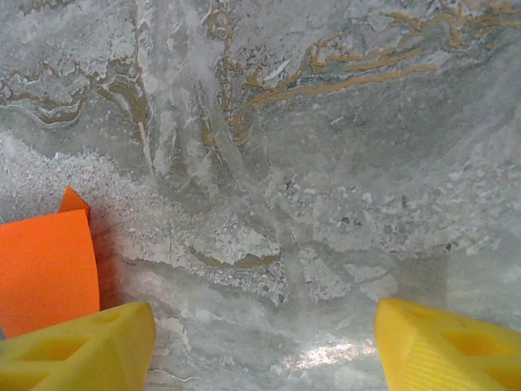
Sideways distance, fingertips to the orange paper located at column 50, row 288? 100 millimeters to the left
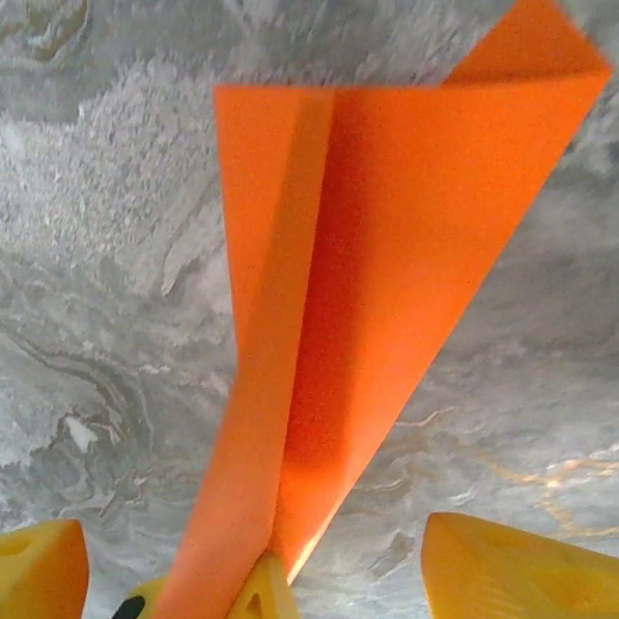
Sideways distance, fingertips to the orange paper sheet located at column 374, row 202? 24 millimeters to the right
